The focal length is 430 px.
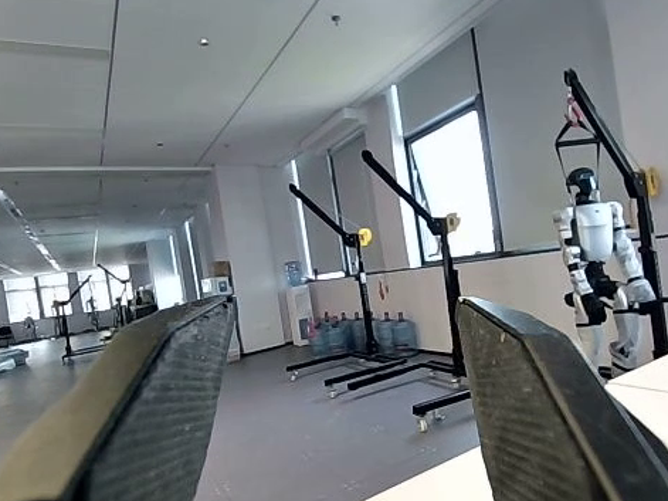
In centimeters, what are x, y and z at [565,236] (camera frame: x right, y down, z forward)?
(105.2, -6.4, 191.5)

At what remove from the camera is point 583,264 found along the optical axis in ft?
6.156

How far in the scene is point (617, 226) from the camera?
6.179 ft

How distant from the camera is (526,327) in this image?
0.238 ft

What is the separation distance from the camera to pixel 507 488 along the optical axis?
0.072 metres

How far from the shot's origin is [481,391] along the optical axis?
82mm

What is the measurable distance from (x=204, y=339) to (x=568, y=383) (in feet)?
0.207

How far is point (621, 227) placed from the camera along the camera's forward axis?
1894 mm

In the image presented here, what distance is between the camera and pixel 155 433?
0.066 m

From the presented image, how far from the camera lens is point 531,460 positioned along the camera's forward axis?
0.212 feet

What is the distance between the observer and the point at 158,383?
0.219ft

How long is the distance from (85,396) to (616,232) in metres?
2.240

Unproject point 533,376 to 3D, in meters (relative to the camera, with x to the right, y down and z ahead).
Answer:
(0.031, 0.019, 0.064)

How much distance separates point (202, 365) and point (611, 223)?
2183 millimetres

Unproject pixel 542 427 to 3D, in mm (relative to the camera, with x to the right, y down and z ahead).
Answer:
(31, 26, 62)

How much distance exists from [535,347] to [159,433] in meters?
0.061
